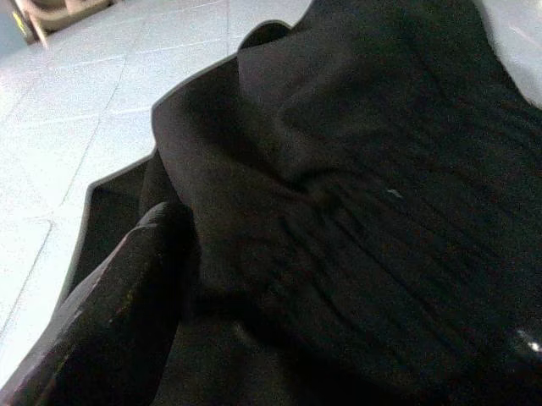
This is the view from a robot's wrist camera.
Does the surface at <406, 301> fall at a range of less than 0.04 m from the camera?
No
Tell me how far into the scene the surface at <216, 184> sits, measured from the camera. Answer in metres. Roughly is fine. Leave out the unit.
0.09
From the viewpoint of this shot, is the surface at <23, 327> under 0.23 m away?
Yes
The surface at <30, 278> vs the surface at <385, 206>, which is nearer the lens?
surface at <385, 206>
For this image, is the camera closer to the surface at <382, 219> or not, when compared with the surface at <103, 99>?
Yes
